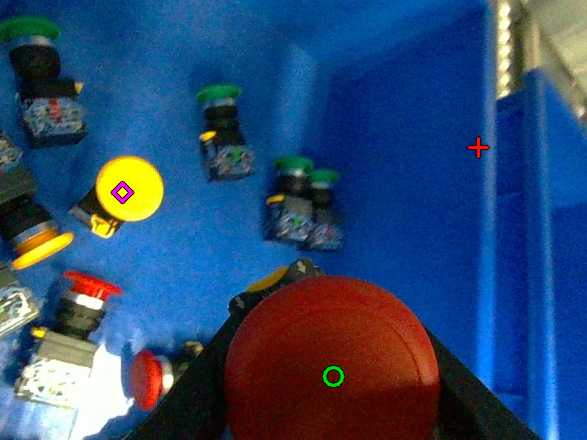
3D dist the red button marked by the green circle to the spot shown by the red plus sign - 11 inches
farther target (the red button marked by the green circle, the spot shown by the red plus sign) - the spot shown by the red plus sign
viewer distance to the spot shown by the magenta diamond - 9 inches
